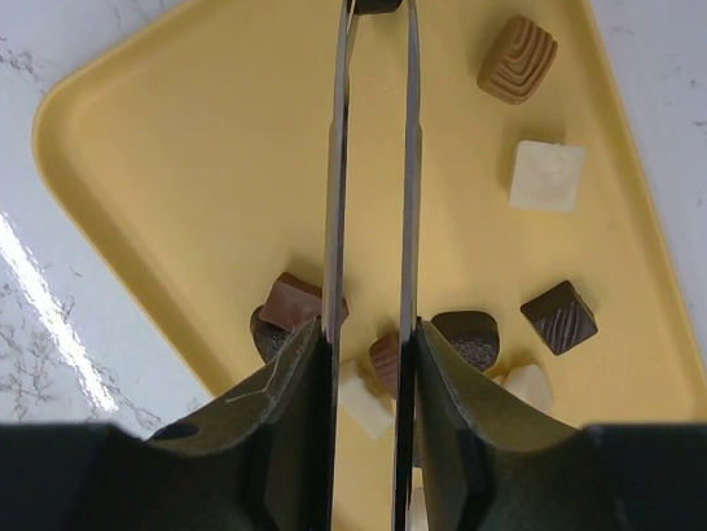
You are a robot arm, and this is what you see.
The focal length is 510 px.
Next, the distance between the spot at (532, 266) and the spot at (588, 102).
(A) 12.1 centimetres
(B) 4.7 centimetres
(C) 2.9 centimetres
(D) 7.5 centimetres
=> (D) 7.5 centimetres
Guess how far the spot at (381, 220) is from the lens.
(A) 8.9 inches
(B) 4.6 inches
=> (A) 8.9 inches
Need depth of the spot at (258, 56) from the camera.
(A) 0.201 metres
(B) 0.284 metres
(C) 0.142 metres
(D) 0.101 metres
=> (A) 0.201 metres
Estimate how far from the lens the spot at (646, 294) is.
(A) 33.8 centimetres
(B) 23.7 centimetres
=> (B) 23.7 centimetres
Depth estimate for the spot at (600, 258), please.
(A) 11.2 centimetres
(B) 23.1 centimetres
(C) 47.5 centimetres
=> (B) 23.1 centimetres
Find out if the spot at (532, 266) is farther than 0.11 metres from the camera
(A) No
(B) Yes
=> (B) Yes
